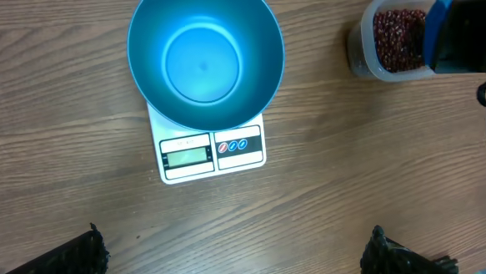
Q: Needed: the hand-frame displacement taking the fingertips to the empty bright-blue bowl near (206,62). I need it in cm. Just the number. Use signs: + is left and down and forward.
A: [4, -2, 29]
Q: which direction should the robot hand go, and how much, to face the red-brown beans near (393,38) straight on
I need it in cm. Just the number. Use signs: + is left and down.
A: [-23, -5]
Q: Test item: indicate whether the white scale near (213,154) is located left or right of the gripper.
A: left
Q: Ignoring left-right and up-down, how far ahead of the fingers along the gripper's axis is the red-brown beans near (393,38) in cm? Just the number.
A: 36
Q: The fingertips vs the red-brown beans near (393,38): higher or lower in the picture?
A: lower
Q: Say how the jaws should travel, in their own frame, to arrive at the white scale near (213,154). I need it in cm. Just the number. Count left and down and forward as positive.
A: [4, 10, 27]
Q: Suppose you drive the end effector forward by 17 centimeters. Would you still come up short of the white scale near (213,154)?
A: yes
